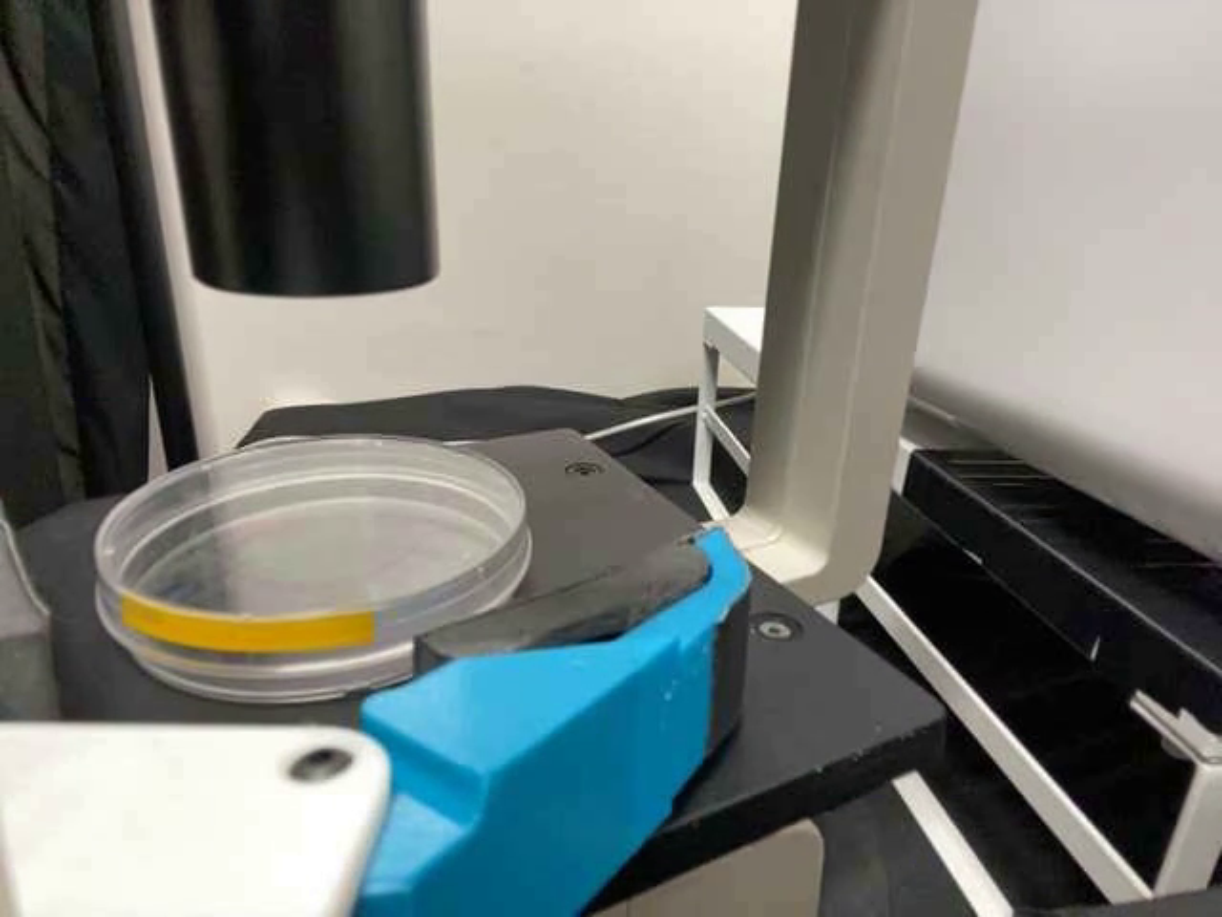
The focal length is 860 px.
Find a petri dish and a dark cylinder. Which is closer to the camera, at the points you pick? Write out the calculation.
Petri dish: at (316, 554), depth: about 18.2 cm
Dark cylinder: at (308, 155), depth: about 13.8 cm
Comparison: 13.8 < 18.2
Closer to the camera: dark cylinder
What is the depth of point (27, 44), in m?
0.715
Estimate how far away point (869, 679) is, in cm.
18.4
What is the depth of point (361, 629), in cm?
16.5
